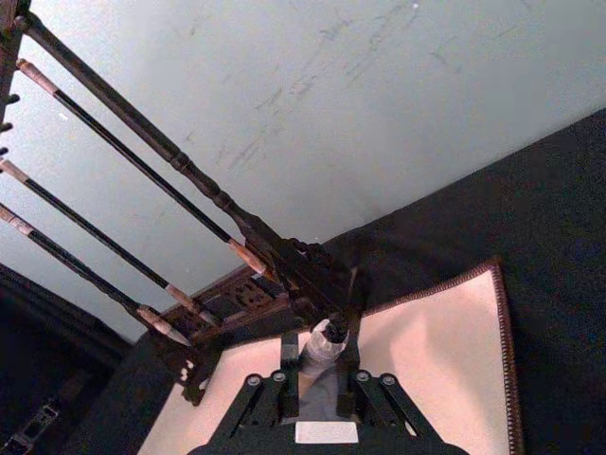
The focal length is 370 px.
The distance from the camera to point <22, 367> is 92.4 centimeters.
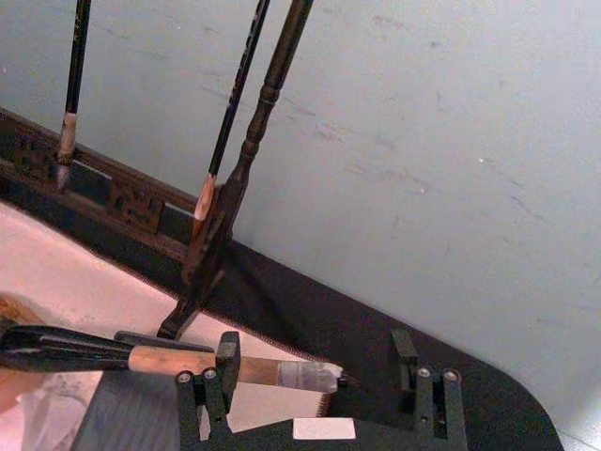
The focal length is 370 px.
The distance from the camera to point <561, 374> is 42.5 centimeters.
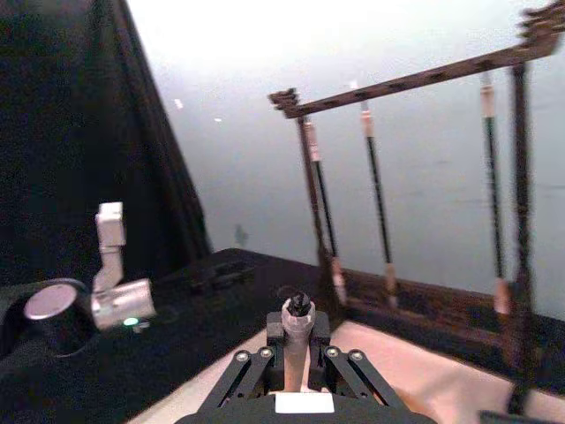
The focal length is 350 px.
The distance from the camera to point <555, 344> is 41.1 centimeters.
